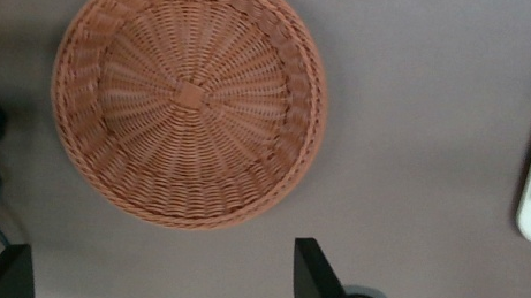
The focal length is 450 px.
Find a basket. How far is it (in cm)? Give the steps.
Pixel: (188, 84)
Opposite edges: (52, 94), (325, 94)
Size in pixels = 325 − 52 = 273 px
Real size ≈ 28.7 cm
Depth = focal length × real size ÷ size in pixels = 450 × 28.7 ÷ 273 = 47.3 cm
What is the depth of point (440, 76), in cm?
50.3
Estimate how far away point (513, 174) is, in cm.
52.3
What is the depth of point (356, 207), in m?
0.54
